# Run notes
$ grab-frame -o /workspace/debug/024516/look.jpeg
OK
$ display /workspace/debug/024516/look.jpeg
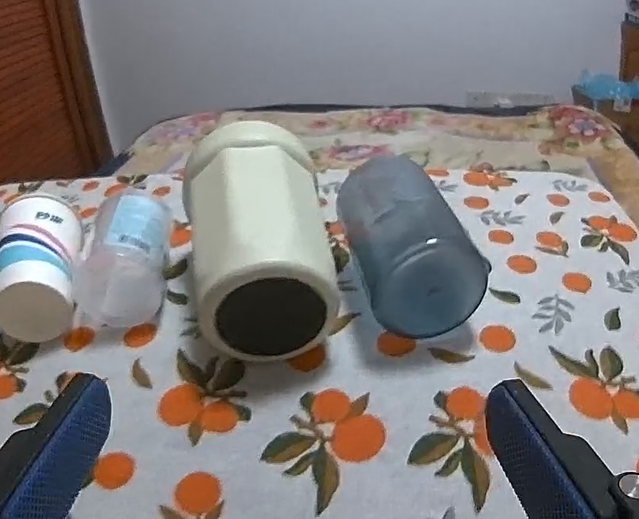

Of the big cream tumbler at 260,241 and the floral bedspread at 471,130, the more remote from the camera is the floral bedspread.
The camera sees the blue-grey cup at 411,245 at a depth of 23.4 cm.
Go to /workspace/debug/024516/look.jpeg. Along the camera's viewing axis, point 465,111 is 134.8 cm out.
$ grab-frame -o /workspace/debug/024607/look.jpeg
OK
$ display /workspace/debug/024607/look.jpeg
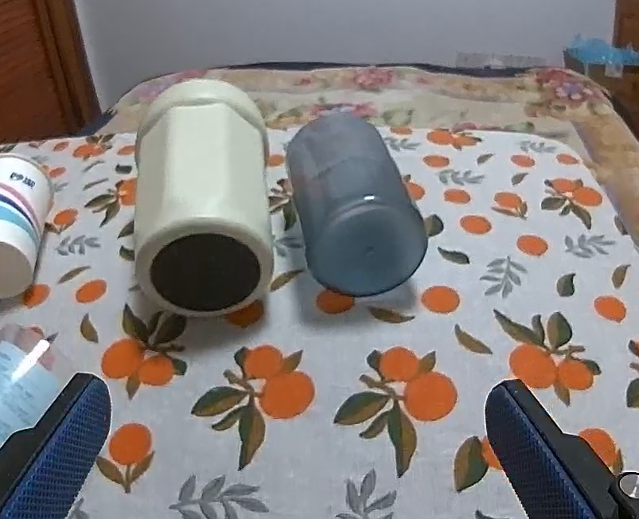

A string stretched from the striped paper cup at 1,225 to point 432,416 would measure 26.3 cm.
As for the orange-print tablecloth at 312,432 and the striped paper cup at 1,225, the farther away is the striped paper cup.
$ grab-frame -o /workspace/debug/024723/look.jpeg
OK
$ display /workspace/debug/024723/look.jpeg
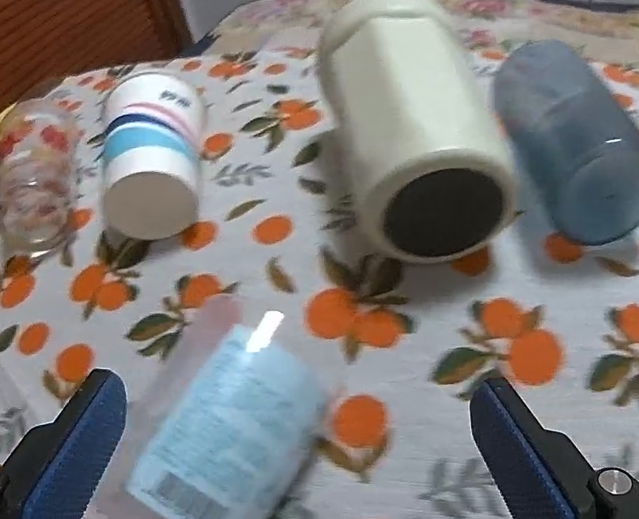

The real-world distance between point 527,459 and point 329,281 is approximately 15.0 cm.
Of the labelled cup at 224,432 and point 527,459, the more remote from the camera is the labelled cup at 224,432.
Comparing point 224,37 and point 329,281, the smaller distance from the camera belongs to point 329,281.
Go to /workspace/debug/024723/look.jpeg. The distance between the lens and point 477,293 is 20.9 cm.
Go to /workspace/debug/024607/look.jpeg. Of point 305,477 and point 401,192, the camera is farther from point 401,192.
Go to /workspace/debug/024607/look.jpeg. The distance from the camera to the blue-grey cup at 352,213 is 22.8 cm.
